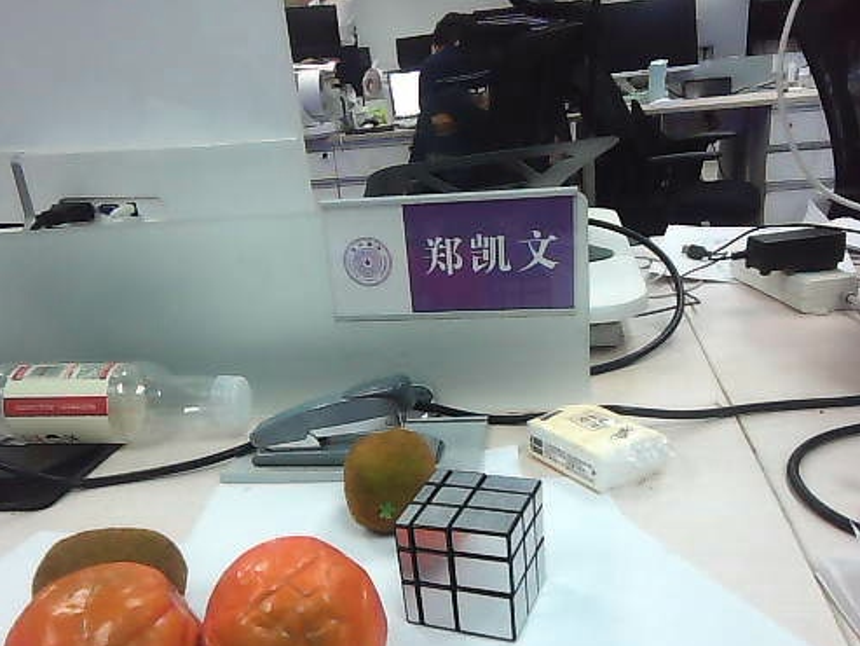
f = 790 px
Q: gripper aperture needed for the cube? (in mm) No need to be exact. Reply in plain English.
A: About 75mm, judging by the image.
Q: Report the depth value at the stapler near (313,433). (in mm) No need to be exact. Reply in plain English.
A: The depth is 555mm.
